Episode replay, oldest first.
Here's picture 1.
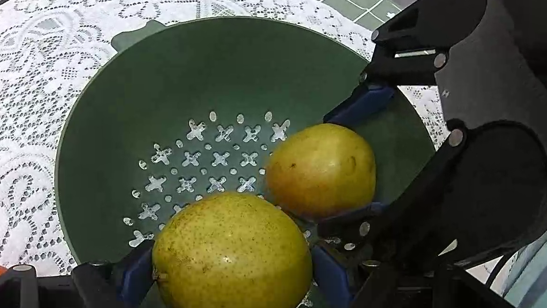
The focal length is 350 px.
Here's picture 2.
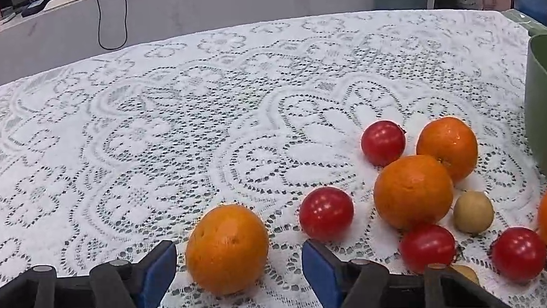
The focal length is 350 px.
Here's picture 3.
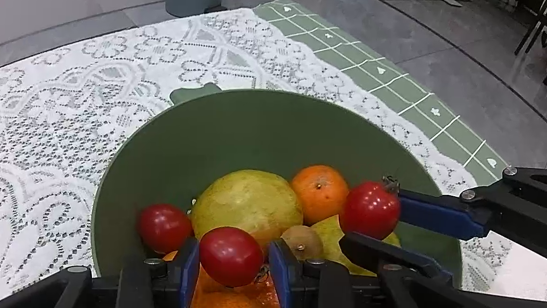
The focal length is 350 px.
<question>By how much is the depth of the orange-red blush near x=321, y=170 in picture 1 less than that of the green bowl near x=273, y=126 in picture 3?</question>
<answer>56 mm.</answer>
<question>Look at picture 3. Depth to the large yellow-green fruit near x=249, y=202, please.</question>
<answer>194 mm.</answer>
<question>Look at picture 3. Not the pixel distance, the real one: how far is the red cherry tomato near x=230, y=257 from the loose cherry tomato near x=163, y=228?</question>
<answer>65 mm.</answer>
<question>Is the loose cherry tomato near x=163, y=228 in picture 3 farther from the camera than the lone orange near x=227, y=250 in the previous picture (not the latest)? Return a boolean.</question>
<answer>True</answer>
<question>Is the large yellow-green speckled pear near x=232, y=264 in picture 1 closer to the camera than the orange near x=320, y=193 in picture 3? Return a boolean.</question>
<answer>True</answer>
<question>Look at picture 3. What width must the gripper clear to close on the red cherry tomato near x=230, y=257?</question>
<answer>29 mm.</answer>
